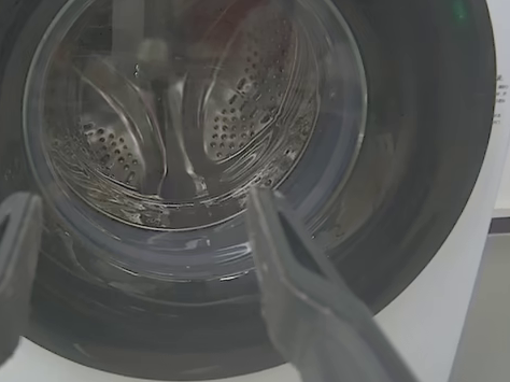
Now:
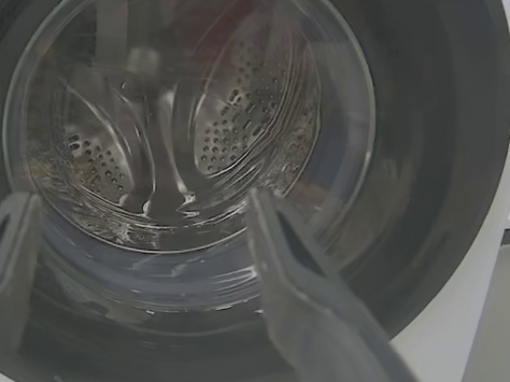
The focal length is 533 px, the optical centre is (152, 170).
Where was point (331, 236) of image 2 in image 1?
[328, 210]
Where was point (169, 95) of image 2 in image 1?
[179, 84]
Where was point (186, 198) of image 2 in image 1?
[195, 182]
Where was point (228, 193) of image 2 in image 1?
[235, 176]
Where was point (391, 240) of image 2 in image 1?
[383, 216]
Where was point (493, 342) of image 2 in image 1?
[496, 325]
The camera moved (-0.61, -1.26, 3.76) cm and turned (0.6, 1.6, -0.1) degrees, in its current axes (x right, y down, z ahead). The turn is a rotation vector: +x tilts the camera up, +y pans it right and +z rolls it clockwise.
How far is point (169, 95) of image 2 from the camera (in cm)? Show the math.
In image 1: (179, 84)
Lens distortion: small
Without the rotation = (179, 84) rotated by (-0.6, -1.6, 0.1) degrees = (164, 90)
Disparity in x = 164 - 169 = -5 px, too small to triangulate
Estimated depth: about 45.6 cm
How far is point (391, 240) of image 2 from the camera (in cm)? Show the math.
In image 1: (383, 216)
Lens distortion: small
Without the rotation = (383, 216) rotated by (-0.6, -1.6, 0.1) degrees = (366, 221)
Disparity in x = 366 - 391 = -25 px
Pixels from centre = 366 - 152 = 214 px
Depth = (focal length * move right - pixels from centre * move ahead) / disparity = (533 * (-0.61) - 214 * 3.76) / (-25) = (-325.13 - 804.64) / (-25) = -1129.77 / (-25) = 45.2 cm
